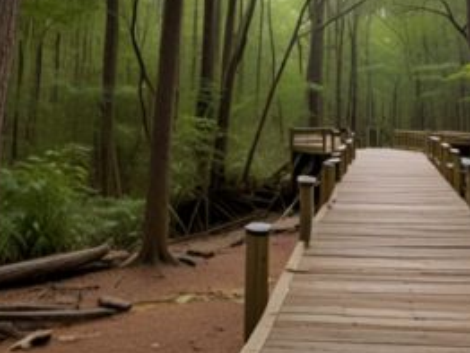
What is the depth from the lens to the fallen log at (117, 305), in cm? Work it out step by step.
Opposite edges: (97, 301), (132, 308)
True size across the line of sight ≈ 32.0 cm
Size in the image = √((132 − 97)² + (308 − 301)²) = 36 px
Focal length ≈ 510 px
Distance from the camera = focal length × true size / size in the image = 510 × 32.0 / 36 = 453.3 cm
